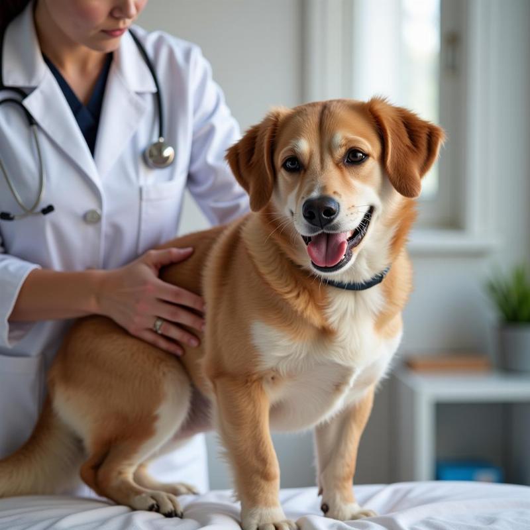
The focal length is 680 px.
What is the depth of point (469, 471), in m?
2.33
